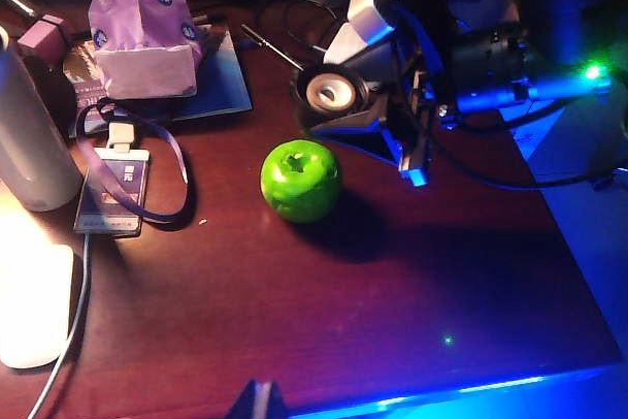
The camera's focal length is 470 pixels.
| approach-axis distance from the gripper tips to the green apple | 33 centimeters |
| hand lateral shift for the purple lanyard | left by 19 centimeters |
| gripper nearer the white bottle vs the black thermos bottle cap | the black thermos bottle cap |
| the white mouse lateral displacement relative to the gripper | left by 23 centimeters |
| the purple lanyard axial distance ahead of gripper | 36 centimeters |
